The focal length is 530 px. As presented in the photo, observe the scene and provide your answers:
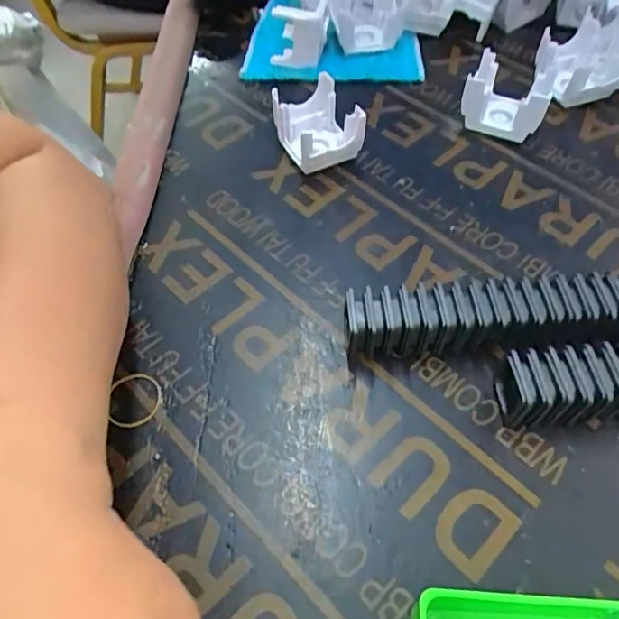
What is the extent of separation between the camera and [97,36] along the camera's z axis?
3.490ft

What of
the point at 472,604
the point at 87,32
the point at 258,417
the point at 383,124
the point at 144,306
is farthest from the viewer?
the point at 87,32

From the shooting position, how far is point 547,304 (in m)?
0.270

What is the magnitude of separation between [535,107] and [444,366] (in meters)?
0.201

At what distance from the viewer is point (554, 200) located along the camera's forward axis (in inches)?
13.69

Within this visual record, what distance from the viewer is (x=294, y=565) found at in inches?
9.01

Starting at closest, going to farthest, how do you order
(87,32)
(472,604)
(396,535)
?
(472,604)
(396,535)
(87,32)

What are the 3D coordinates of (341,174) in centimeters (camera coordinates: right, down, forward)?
(2.2, -9.3, 36.6)

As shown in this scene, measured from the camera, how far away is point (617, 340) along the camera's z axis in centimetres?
25.5

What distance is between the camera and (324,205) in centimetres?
34.9

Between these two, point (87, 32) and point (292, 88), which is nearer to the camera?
point (292, 88)

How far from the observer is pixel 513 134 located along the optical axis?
378mm

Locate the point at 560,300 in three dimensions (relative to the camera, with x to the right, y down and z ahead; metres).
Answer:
(0.130, -0.005, 0.273)

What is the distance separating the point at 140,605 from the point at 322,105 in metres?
0.318

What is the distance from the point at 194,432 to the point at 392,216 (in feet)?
0.607

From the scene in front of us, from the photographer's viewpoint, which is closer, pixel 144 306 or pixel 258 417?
pixel 258 417

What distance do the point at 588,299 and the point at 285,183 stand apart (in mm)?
198

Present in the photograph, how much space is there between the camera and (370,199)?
0.353 meters

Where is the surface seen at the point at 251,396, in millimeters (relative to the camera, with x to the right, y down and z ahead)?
(-30, 45, 273)

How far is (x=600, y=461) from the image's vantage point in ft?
0.826

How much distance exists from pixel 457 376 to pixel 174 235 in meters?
0.193

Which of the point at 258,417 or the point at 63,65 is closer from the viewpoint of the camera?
the point at 258,417

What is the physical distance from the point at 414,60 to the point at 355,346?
278 mm
